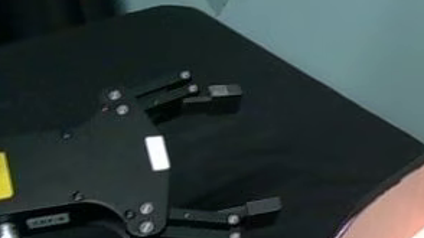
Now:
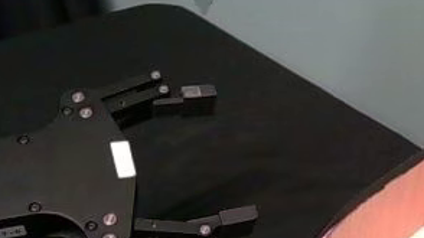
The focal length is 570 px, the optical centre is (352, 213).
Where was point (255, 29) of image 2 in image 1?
[268, 31]
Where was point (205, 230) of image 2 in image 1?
[233, 219]
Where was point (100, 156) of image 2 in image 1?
[136, 150]
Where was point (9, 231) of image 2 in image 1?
[54, 218]
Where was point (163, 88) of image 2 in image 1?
[193, 87]
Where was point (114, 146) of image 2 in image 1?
[149, 141]
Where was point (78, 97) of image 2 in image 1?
[115, 95]
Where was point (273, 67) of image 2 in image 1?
[285, 67]
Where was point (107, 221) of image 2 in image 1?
[144, 210]
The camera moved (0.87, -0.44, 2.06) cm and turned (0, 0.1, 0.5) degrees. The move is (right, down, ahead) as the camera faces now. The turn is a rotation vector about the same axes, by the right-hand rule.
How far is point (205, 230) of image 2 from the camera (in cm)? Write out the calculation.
Same point in image 1: (233, 219)
Lens distortion: small
With the camera's turn undone = (233, 219) rotated by (0, -0.1, -0.5) degrees = (232, 220)
Disparity in x = 232 − 205 = 27 px
Pixels from centre = 232 − 352 = -120 px
Depth = (focal length × move right − pixels from centre × move ahead) ÷ disparity = (570 × 0.87 − (-120) × 2.06) ÷ 27 = (495.9 − (-247.2)) ÷ 27 = 743.1 ÷ 27 = 27.5 cm
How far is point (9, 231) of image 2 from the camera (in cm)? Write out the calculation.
Same point in image 1: (54, 218)
Lens distortion: small
With the camera's turn undone = (54, 218) rotated by (0, -0.1, -0.5) degrees = (53, 221)
Disparity in x = 53 − 9 = 44 px
Pixels from centre = 53 − 352 = -299 px
Depth = (focal length × move right − pixels from centre × move ahead) ÷ disparity = (570 × 0.87 − (-299) × 2.06) ÷ 44 = (495.9 − (-615.94)) ÷ 44 = 1111.84 ÷ 44 = 25.3 cm
